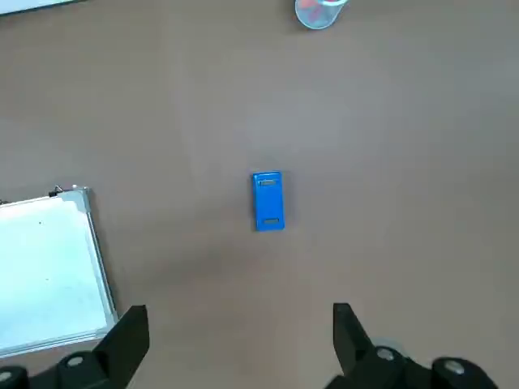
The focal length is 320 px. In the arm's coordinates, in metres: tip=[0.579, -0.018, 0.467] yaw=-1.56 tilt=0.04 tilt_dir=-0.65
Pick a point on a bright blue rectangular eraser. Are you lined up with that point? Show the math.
Bright blue rectangular eraser: pixel (268, 186)
Going straight down, the gripper lands at: (251, 204)
Error right in the image ~ 0.030 m
Error up in the image ~ 0.036 m
Image right, in the arm's axes = (cos(yaw), sin(yaw)) = (cos(-1.56), sin(-1.56)) = (0.011, -1.000)
Image up, in the arm's axes = (-sin(yaw), cos(yaw)) = (1.000, 0.011)
Move = error right * image right + error up * image up = 0.030 * (0.011, -1.000) + 0.036 * (1.000, 0.011) = (0.036, -0.030) m
Target = tip + move = (0.579, -0.018) + (0.036, -0.030) = (0.615, -0.048) m
Distance to move = sqrt(0.036**2 + (-0.030)**2) = 0.047 m
Lined up (within 0.02 m)? 0.047 >= 0.02, so no
